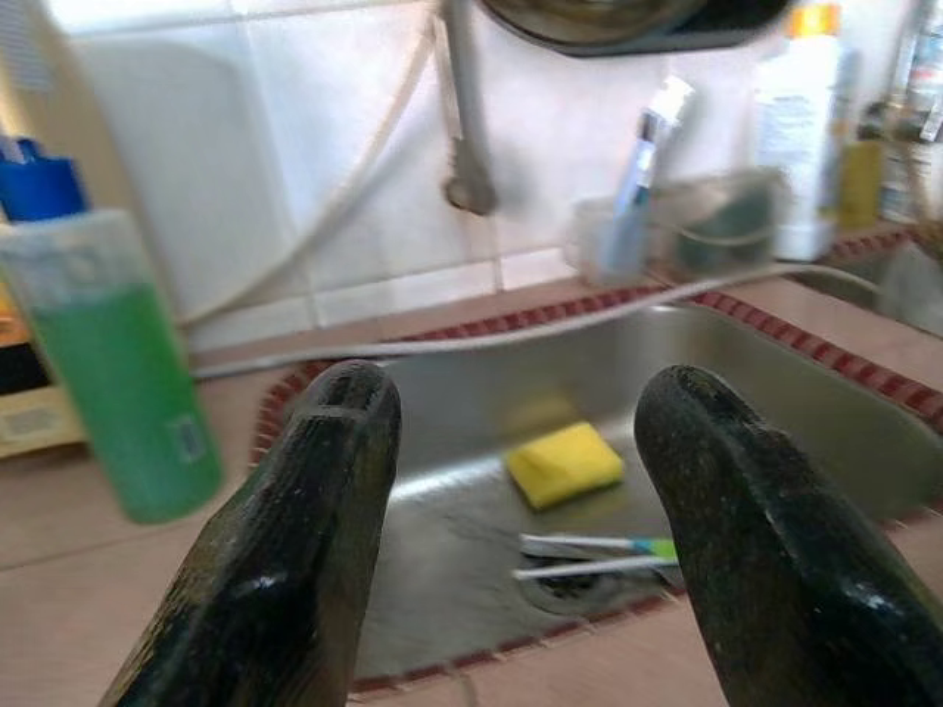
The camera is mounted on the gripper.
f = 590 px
<question>Need the sponge's length. Answer in mm.</question>
<answer>I make the sponge about 98 mm.</answer>
<question>What depth would a depth sensor at the camera report for the sponge? Answer in mm.</question>
<answer>The depth is 549 mm.</answer>
